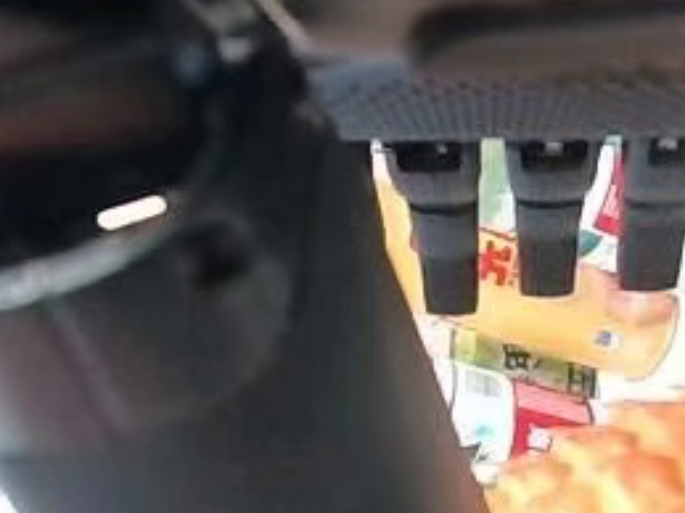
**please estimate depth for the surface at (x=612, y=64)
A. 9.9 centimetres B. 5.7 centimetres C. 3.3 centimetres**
B

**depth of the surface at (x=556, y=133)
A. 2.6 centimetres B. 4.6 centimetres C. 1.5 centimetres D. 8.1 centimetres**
D

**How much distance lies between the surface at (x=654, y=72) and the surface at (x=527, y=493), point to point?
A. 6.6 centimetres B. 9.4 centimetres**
A

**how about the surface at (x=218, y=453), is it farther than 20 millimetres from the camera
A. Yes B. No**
A

